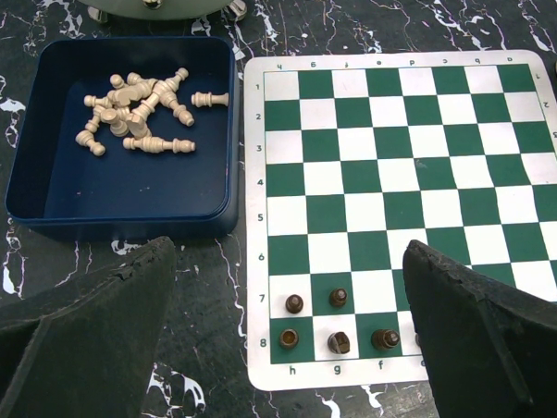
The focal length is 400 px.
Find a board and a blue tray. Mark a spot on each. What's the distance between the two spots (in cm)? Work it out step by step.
Board: pixel (409, 145), depth: about 40.4 cm
Blue tray: pixel (130, 193), depth: about 38.1 cm
Gap in the image plane: about 27.7 cm
Depth gap = 40.4 - 38.1 = 2.3 cm
Straight-line distance = sqrt(gap in the image plane^2 + depth gap^2) = sqrt(27.7^2 + 2.3^2) = 27.8 cm
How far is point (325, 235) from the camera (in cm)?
37.0
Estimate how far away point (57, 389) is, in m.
0.075
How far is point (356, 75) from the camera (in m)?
0.434
